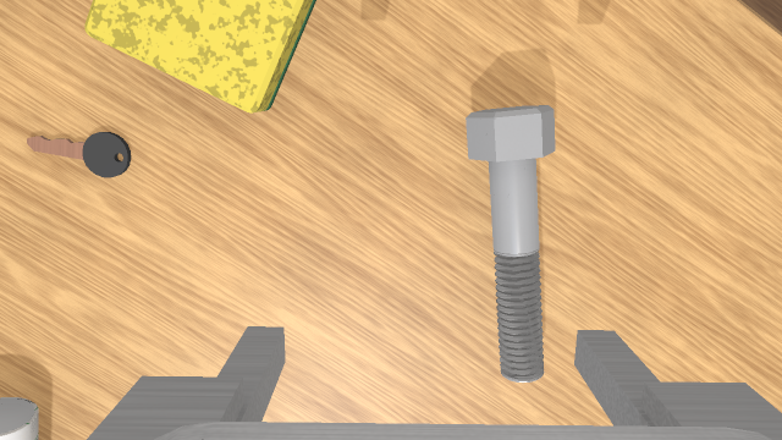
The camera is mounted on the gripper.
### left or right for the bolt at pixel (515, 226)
right

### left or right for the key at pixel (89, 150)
left

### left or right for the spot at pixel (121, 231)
left

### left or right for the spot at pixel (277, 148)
left

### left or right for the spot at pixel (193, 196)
left

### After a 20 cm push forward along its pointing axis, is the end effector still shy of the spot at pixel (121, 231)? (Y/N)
N

